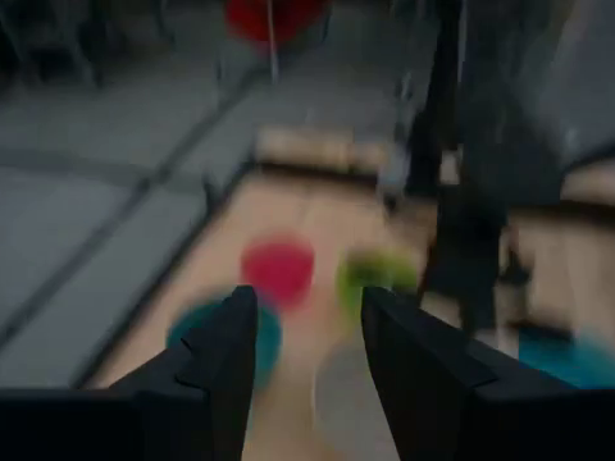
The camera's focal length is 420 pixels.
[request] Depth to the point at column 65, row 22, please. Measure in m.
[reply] 2.970 metres, roughly.
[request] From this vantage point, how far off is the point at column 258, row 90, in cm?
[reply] I'd estimate 305.9 centimetres.
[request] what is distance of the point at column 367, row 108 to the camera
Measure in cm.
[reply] 275.9 centimetres, roughly.
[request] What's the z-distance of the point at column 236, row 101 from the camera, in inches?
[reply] Around 115.5 inches.
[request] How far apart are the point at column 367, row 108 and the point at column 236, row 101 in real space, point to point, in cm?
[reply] My estimate is 91.9 centimetres.
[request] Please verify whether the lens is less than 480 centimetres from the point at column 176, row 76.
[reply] yep
